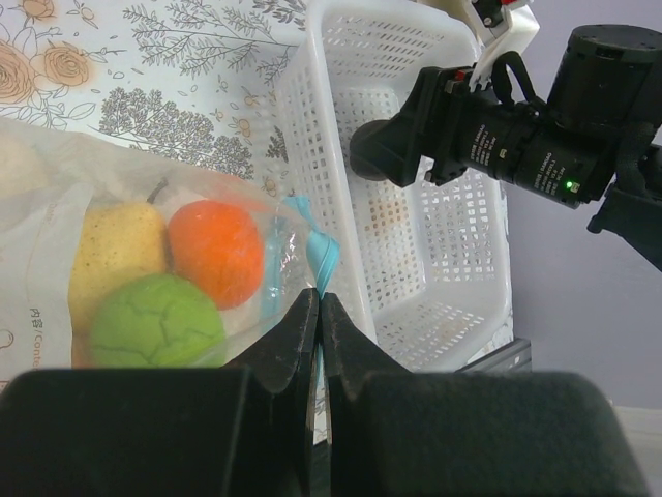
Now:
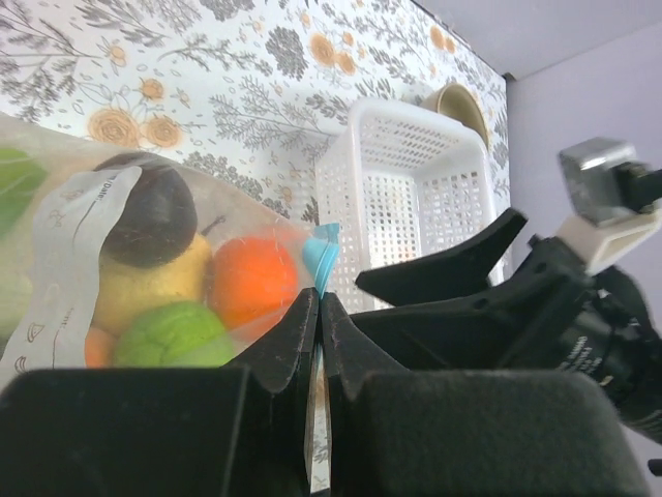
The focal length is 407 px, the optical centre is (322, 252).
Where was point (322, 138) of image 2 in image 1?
[279, 50]
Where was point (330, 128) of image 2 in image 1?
[288, 37]
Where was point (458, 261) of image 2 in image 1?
moved
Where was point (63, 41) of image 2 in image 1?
out of view
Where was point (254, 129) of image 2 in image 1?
[191, 49]
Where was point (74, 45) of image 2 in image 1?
out of view
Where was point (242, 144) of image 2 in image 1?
[178, 70]
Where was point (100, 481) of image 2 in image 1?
on the gripper
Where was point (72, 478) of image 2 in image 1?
on the gripper
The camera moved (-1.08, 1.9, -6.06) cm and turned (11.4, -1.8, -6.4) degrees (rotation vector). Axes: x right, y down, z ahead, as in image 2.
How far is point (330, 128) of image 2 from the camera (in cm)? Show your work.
Match in image 1: (288, 37)
Lens distortion: small
Without the rotation = (288, 37) rotated by (-11.4, 1.8, 6.4) degrees = (321, 130)
Parallax in x = 321 - 330 = -9 px, too small to triangulate
Estimated depth ≈ 50.4 cm
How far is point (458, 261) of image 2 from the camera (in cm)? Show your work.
Match in image 1: it moved, so can't triangulate
Estimated depth ≈ 27.3 cm
